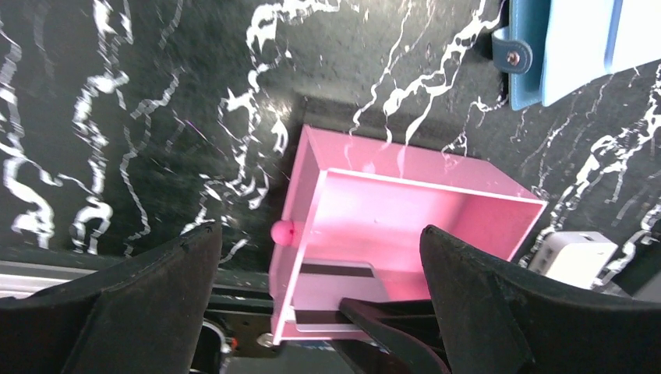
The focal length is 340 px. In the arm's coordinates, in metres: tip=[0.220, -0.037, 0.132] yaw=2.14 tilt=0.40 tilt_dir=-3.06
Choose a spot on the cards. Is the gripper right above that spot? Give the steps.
Cards: at (351, 292)
Spot straight below the gripper: (289, 134)
Gap right in the picture ≈ 0.040 m
Gap up in the picture ≈ -0.124 m
Picture right, in the arm's axes = (cos(yaw), sin(yaw)) = (cos(2.14), sin(2.14)) = (-0.539, 0.842)
Picture up, in the arm's axes = (-sin(yaw), cos(yaw)) = (-0.842, -0.539)
Move = gap right × picture right + gap up × picture up = 0.040 × (-0.539, 0.842) + (-0.124) × (-0.842, -0.539) = (0.083, 0.101) m
Goal = tip + move = (0.220, -0.037) + (0.083, 0.101) = (0.303, 0.064) m
Length of the move = √(0.083² + 0.101²) = 0.131 m
Lined up (within 0.02 m)? 0.131 ≥ 0.02, so no
